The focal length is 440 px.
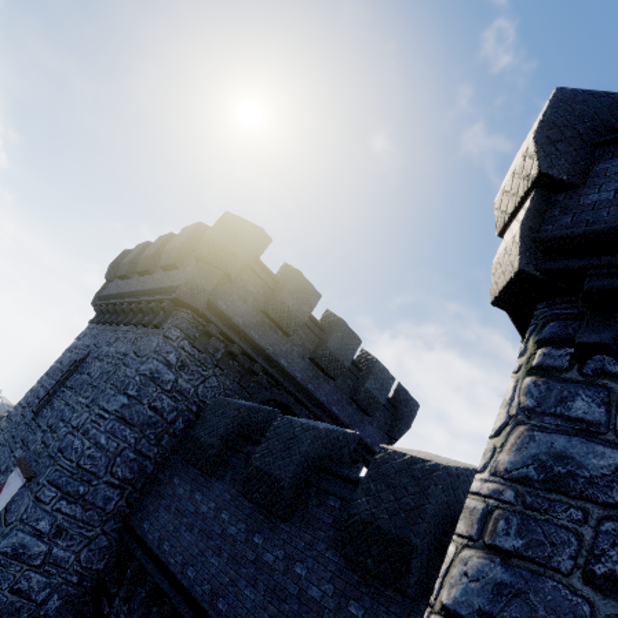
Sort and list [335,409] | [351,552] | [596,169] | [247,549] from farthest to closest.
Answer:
1. [335,409]
2. [247,549]
3. [351,552]
4. [596,169]

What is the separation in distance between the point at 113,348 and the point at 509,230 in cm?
1327

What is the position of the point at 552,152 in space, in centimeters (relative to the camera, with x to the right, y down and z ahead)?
(313, -201, 561)

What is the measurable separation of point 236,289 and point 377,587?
29.9 ft

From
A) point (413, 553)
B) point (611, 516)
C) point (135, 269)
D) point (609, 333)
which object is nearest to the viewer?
point (611, 516)

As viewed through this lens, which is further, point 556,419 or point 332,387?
point 332,387

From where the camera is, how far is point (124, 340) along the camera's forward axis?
14.9m

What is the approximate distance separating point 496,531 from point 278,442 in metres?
5.85

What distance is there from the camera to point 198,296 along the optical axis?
42.1ft

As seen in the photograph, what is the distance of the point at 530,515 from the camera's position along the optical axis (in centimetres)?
377

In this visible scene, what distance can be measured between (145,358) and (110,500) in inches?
149

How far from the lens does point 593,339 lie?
427 centimetres

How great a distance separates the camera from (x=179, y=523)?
1028cm

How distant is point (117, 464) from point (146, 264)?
306 inches

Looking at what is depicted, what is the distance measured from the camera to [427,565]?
612cm

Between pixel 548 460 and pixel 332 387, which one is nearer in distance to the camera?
pixel 548 460

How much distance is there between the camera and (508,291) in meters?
5.44

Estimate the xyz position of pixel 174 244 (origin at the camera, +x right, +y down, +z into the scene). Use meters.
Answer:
(-4.68, -2.23, 15.37)

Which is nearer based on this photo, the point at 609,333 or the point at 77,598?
the point at 609,333

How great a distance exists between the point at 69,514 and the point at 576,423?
11712 mm

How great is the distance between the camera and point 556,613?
10.6ft

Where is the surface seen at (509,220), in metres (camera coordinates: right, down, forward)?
(2.89, -1.26, 6.29)

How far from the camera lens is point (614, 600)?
307 cm
